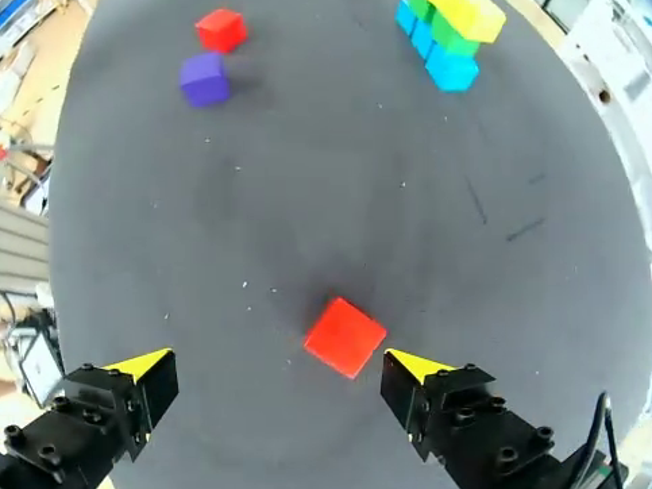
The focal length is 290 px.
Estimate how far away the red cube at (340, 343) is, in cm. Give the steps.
True size ≈ 2.9 cm
Edges: (327, 363), (361, 314)
Apparent size = sqrt((361 - 327)^2 + (363 - 314)^2) = 60 px
Depth = focal length * true size / apparent size = 290 * 2.9 / 60 = 14.0 cm
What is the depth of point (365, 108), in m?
0.185
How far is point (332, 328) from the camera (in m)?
0.132
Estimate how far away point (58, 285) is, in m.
0.182
